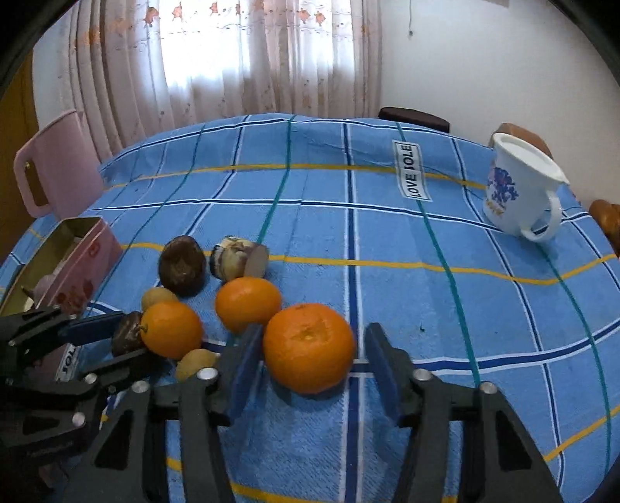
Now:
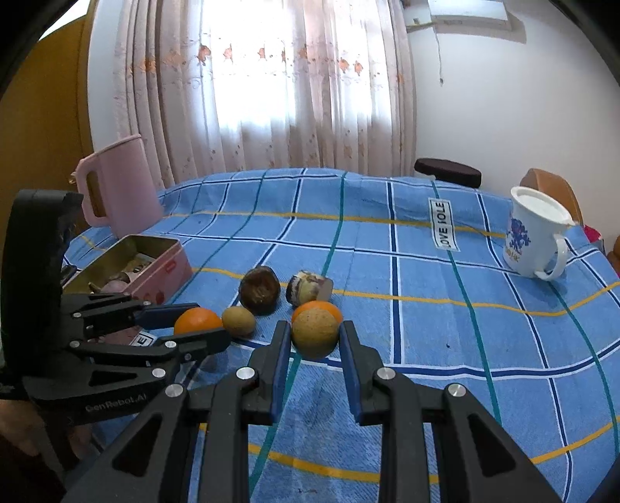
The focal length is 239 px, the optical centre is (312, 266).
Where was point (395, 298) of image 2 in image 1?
[351, 263]
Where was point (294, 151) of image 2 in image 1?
[249, 104]
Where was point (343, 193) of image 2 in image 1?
[290, 138]
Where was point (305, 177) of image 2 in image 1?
[248, 124]
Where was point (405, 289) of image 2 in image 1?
[365, 250]
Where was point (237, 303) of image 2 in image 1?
[161, 283]
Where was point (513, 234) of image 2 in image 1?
[496, 185]
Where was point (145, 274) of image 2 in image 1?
[68, 264]
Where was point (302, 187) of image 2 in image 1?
[244, 135]
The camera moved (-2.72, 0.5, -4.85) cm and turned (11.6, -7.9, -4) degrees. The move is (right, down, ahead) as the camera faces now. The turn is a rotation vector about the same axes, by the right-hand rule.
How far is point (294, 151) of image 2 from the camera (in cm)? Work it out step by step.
Same point in image 1: (249, 104)
Lens distortion: too large to triangulate
Depth ≈ 133.6 cm
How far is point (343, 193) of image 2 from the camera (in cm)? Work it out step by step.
Same point in image 1: (290, 138)
Lens distortion: too large to triangulate
Depth ≈ 36.2 cm
